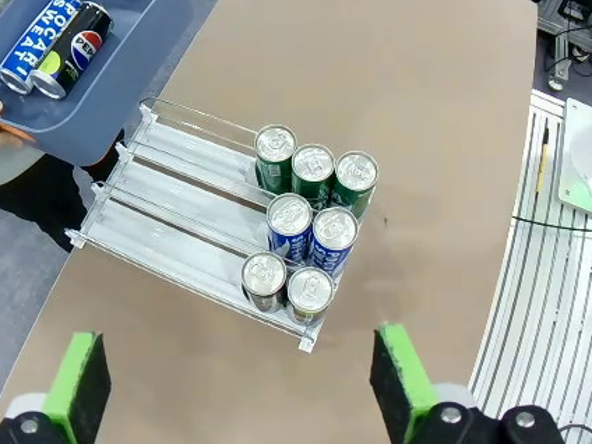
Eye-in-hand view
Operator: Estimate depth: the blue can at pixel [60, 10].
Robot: 57.2cm
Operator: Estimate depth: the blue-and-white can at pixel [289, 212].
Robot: 56.9cm
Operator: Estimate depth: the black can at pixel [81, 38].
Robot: 55.4cm
